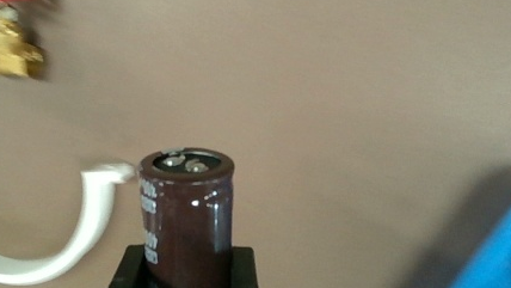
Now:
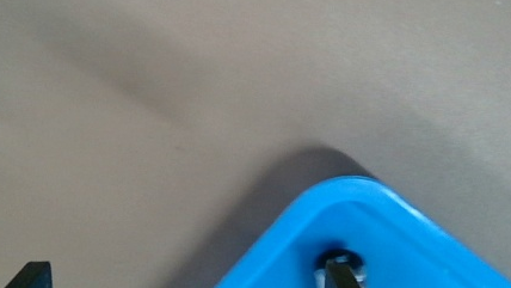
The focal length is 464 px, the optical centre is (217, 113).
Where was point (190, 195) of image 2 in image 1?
[405, 218]
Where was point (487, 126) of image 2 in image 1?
out of view
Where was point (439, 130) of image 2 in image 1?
out of view
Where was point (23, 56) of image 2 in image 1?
[260, 116]
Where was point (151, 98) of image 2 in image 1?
[365, 138]
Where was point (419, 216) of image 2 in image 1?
out of view
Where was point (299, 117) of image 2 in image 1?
[497, 140]
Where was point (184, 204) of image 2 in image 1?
[400, 227]
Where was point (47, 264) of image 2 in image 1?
on the gripper
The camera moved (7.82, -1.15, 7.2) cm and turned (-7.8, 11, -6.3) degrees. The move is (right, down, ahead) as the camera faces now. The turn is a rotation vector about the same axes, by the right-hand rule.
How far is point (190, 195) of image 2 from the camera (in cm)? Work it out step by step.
Same point in image 1: (405, 218)
Lens distortion: small
Corrected for the turn = (405, 218) rotated by (7.8, -11, 6.3) degrees = (297, 163)
Parallax in x = 297 − 190 = 107 px
Pixels from centre = 297 − 217 = 80 px
Depth = (focal length × move right − pixels from centre × move ahead) / parallax = (464 × 7.82 − 80 × 7.2) / 107 = (3628.48 − 576) / 107 = 3052.48 / 107 = 28.5 cm
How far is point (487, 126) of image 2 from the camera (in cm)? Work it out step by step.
Same point in image 1: out of view, so can't triangulate
Depth by eye ≈ 27.2 cm
